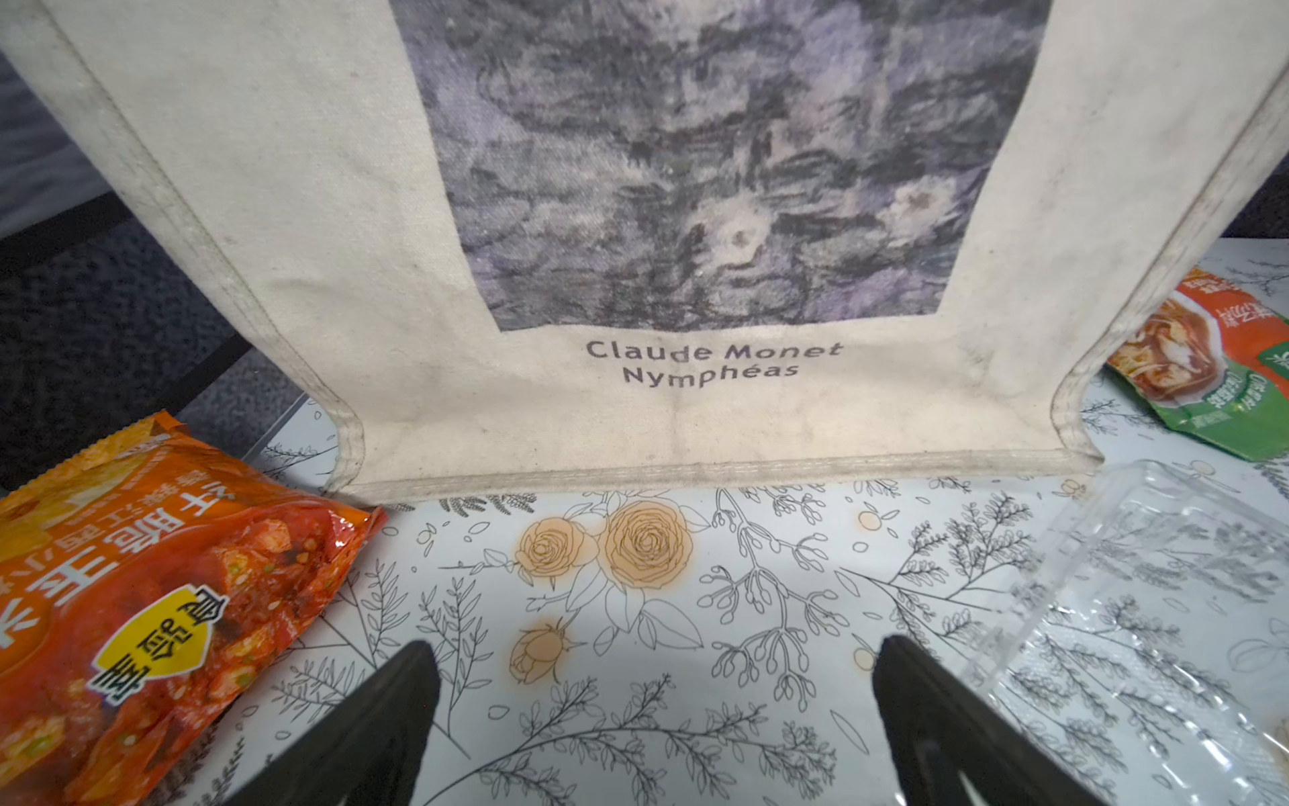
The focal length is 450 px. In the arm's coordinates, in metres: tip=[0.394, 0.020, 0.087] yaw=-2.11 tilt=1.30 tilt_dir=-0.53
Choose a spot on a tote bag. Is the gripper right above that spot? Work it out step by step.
Tote bag: at (698, 390)
Spot straight below the gripper: (661, 749)
Error right in the picture ≈ 0.020 m
Error up in the picture ≈ 0.112 m
Picture right, in the arm's axes = (cos(yaw), sin(yaw)) = (cos(-2.11), sin(-2.11)) = (-0.513, -0.858)
Picture up, in the arm's axes = (-sin(yaw), cos(yaw)) = (0.858, -0.513)
Move = error right × picture right + error up × picture up = 0.020 × (-0.513, -0.858) + 0.112 × (0.858, -0.513) = (0.086, -0.075) m
New position = tip + move = (0.394, 0.020) + (0.086, -0.075) = (0.480, -0.055) m
Distance to move = √(0.086² + (-0.075)²) = 0.114 m
Lined up (within 0.02 m)? 0.114 ≥ 0.02, so no
